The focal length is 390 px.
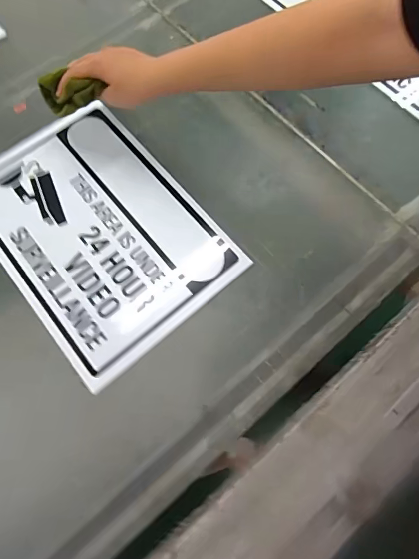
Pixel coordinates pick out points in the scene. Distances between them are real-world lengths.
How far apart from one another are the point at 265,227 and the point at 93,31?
0.468 meters

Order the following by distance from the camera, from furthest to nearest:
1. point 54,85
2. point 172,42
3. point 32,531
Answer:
point 172,42 → point 54,85 → point 32,531

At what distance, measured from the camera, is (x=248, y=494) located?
43.4 centimetres

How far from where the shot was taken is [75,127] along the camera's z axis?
21.84 inches

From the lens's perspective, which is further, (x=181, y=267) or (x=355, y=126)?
(x=355, y=126)

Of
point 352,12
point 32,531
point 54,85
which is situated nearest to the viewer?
point 352,12

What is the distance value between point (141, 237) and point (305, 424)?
29.7cm

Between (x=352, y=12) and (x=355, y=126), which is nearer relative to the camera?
(x=352, y=12)

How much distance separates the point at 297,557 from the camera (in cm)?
40.5

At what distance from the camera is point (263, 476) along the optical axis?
1.439ft

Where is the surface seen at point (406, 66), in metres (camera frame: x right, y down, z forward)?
(0.145, -0.159, 0.284)

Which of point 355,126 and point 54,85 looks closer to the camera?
point 54,85

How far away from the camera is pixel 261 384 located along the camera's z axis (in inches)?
18.49

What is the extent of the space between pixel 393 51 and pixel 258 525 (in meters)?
0.446

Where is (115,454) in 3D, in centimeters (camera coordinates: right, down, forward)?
(-10.8, 19.5, 45.6)

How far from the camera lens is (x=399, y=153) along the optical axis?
568 mm

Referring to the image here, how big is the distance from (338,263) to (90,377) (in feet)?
1.115

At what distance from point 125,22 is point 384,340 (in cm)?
65.3

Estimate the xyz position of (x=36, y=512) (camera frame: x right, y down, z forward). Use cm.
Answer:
(-18.4, 24.3, 42.7)

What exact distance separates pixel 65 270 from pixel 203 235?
7.24 inches

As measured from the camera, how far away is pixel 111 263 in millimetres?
500

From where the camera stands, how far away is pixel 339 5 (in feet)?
0.965

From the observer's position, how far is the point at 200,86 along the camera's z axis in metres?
0.396
